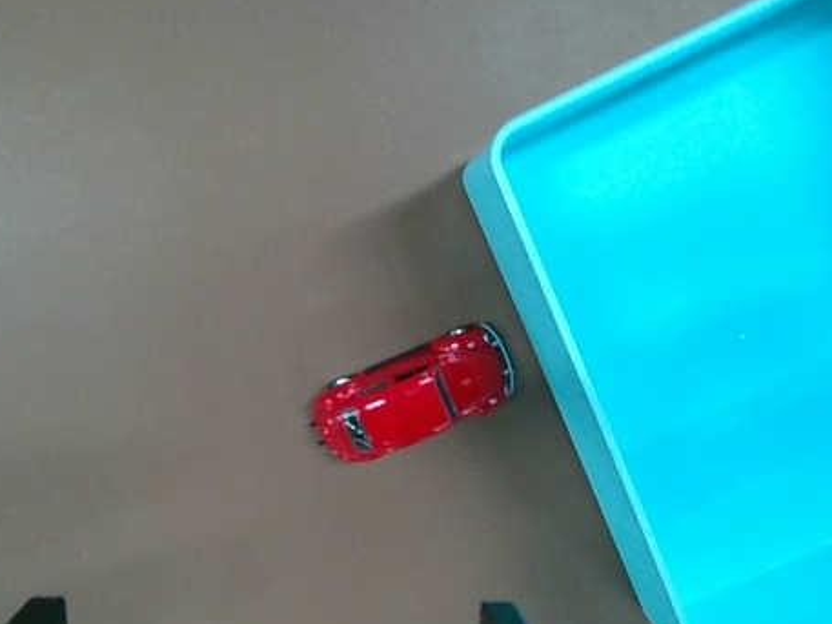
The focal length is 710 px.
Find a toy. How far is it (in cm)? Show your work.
Location: (412, 393)
Opposite edges: (319, 436), (510, 355)
Size in pixels = sqrt((510 - 319)**2 + (436 - 355)**2) = 207 px
Real size ~ 11.2 cm
Depth = focal length * real size / size in pixels = 710 * 11.2 / 207 = 38.4 cm
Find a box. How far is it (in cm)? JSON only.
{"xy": [721, 361], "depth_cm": 40.0}
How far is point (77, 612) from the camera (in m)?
0.416
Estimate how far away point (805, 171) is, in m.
0.379
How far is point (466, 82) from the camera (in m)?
0.362
